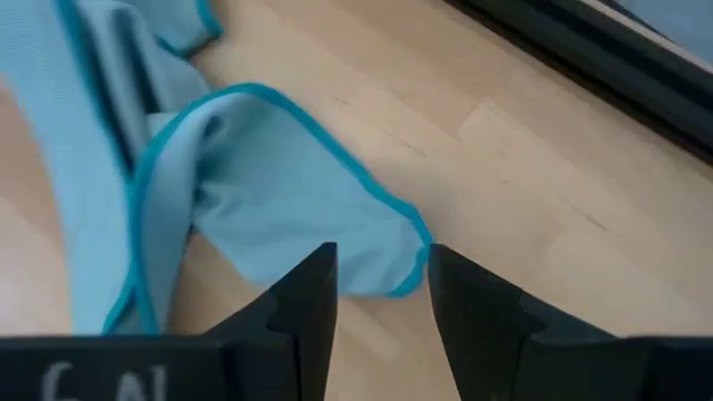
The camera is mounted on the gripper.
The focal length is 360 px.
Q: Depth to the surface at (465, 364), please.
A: Roughly 8.6 centimetres.
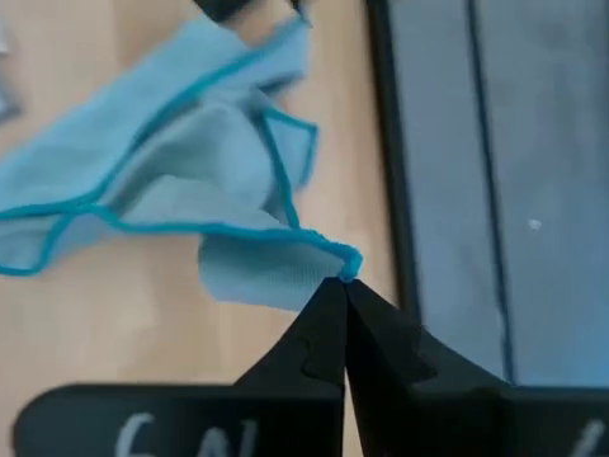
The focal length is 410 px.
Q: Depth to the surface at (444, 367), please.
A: Roughly 6.0 centimetres.
